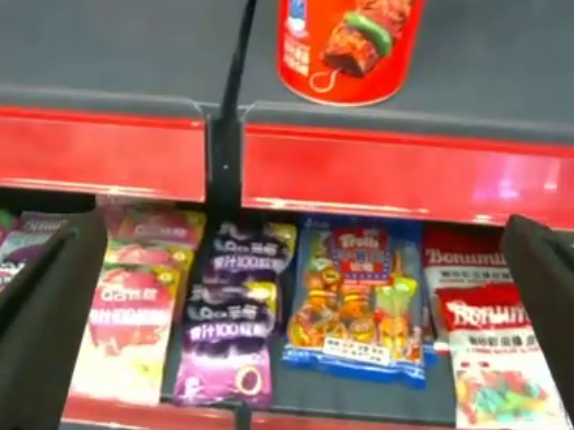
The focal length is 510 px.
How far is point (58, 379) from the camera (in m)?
0.098
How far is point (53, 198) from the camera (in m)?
0.731
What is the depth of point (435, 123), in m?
0.225
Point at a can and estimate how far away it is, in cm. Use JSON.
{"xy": [351, 5], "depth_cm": 20.0}
